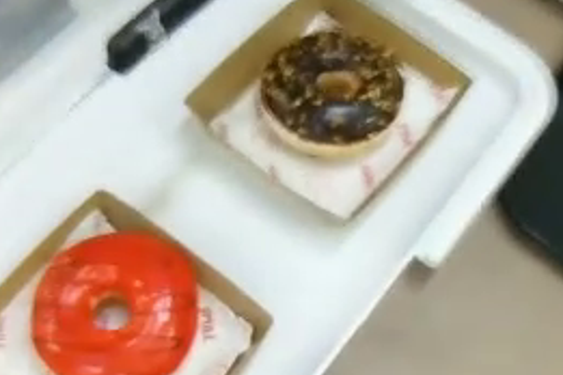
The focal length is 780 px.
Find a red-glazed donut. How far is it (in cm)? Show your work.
Position in the image: (139, 270)
Opposite edges: (33, 315), (197, 315)
Apparent span = 197 - 33 = 164 px
Actual span ≈ 9.1 cm
Depth = focal length × actual span / apparent span = 780 × 9.1 / 164 = 43.3 cm
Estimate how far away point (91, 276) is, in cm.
41.3
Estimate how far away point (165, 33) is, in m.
0.286
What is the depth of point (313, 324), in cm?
45.4
